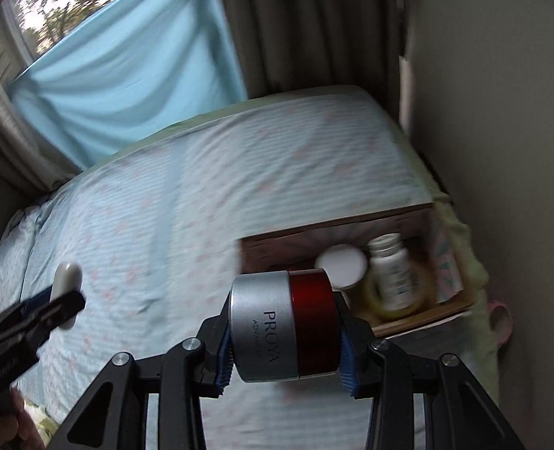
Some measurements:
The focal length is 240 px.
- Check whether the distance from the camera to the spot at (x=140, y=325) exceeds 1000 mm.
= no
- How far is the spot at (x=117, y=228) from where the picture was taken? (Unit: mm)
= 589
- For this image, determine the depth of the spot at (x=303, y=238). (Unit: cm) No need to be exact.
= 37
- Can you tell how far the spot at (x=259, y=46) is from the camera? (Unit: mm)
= 633
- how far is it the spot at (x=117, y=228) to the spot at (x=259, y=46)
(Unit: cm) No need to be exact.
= 71
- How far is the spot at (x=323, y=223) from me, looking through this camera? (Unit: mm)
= 351
